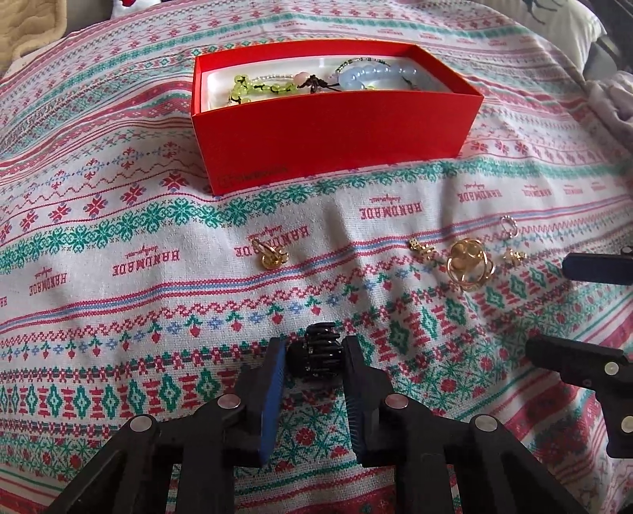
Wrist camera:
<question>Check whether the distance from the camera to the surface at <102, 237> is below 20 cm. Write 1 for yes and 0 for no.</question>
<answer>1</answer>
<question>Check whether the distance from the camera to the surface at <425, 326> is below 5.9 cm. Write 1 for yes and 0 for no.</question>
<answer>0</answer>
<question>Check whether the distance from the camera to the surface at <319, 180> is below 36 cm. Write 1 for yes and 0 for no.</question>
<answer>1</answer>
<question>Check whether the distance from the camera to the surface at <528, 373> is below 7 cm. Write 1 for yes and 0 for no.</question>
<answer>0</answer>
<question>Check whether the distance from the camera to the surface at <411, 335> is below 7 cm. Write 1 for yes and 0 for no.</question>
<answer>0</answer>
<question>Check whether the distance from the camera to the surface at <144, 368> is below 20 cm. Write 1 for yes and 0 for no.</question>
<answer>1</answer>
